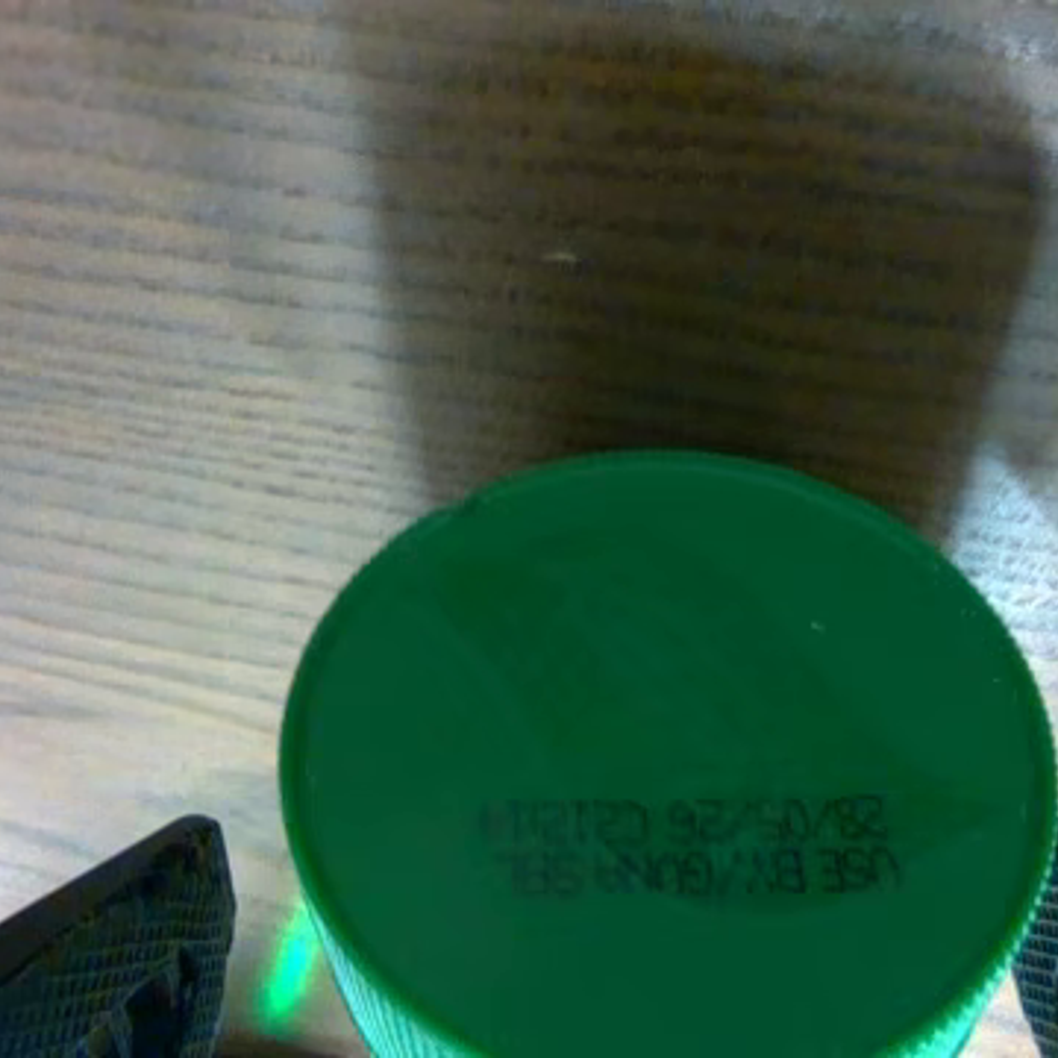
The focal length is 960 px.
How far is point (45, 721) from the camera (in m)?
0.18
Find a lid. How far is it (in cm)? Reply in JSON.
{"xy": [668, 759], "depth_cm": 7.6}
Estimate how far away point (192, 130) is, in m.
0.09
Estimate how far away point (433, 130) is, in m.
0.09
